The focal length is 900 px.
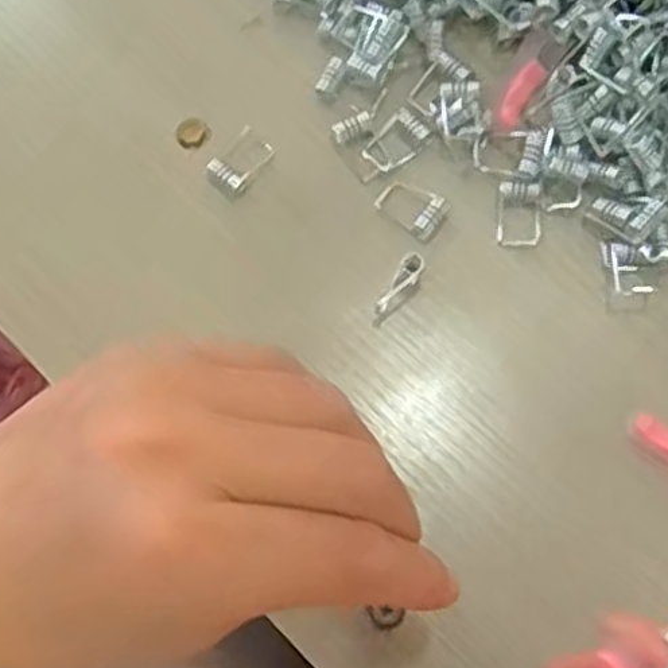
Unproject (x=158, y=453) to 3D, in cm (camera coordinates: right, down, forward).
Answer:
(-3.6, 2.4, 18.1)

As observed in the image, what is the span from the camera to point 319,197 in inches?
12.46

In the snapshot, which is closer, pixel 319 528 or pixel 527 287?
pixel 319 528

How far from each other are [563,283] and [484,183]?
0.142 ft

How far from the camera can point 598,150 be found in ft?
1.003

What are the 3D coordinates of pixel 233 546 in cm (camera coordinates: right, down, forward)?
(-2.0, 4.2, 17.6)

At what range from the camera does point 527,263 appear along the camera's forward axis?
12.10 inches

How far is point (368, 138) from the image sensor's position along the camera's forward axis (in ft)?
1.047

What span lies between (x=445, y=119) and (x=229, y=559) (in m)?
0.192

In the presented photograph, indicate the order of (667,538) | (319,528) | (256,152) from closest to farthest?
(319,528) < (667,538) < (256,152)

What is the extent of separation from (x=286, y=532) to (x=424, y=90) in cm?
19.5

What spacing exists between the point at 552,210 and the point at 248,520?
17.9 centimetres

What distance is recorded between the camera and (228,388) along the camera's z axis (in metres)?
0.200

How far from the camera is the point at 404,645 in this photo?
0.270 metres

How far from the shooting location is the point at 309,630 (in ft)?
0.868

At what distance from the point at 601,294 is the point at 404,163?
8.1 centimetres

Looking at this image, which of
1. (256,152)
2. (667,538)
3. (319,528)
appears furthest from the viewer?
(256,152)

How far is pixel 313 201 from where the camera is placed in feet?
1.039

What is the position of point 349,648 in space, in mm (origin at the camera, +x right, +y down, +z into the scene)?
(5, 96, 267)

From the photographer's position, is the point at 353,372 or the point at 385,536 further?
the point at 353,372

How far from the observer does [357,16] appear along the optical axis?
1.079 ft

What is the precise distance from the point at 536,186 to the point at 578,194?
14 millimetres
